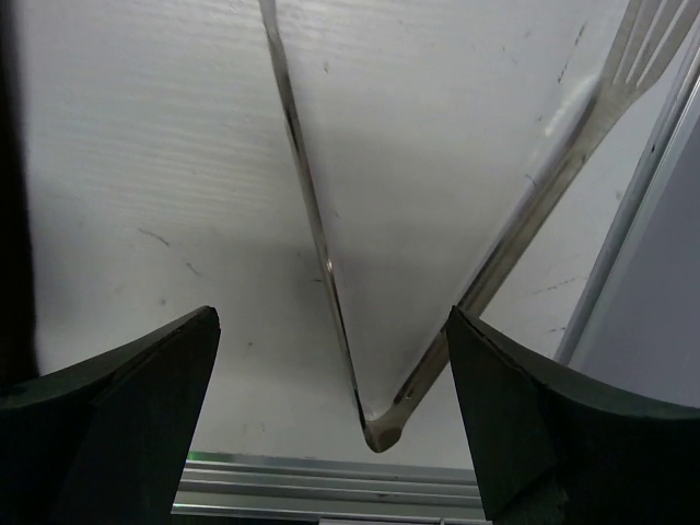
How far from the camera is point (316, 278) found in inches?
8.85

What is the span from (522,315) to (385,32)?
166mm

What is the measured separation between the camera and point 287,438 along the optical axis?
270 millimetres

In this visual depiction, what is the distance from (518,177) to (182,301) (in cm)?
18.3

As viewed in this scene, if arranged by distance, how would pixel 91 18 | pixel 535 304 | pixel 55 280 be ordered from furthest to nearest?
pixel 535 304
pixel 55 280
pixel 91 18

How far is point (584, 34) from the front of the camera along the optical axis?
0.615 ft

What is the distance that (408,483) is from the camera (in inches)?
12.34

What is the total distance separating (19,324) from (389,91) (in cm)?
21.8

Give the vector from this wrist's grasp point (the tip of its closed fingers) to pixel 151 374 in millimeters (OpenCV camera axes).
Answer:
(-40, 8, -50)

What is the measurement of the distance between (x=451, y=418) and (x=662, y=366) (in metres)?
0.130

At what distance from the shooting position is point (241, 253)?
0.707ft

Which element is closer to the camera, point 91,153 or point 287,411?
point 91,153

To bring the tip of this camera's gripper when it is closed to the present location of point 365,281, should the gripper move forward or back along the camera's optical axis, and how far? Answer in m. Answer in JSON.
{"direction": "forward", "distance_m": 0.078}

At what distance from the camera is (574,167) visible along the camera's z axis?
0.696 ft

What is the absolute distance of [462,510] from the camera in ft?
1.050

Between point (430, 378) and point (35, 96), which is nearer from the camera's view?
point (35, 96)

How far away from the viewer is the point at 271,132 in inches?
7.60

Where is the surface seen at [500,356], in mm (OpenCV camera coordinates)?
(35, 20, 100)

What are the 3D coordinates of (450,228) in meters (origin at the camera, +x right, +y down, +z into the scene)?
(0.051, -0.021, 0.219)

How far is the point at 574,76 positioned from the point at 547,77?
0.013m

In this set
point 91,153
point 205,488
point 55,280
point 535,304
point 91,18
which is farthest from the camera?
point 205,488

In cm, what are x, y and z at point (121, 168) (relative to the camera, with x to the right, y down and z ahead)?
(-10.4, -4.6, 19.4)

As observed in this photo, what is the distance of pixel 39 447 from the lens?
0.211 feet

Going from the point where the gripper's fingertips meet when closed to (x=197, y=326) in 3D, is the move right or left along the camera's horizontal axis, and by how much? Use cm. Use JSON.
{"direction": "left", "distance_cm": 4.0}

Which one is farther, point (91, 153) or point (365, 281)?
point (365, 281)

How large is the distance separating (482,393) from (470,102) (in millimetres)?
139

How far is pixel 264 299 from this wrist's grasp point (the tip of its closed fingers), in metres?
0.087
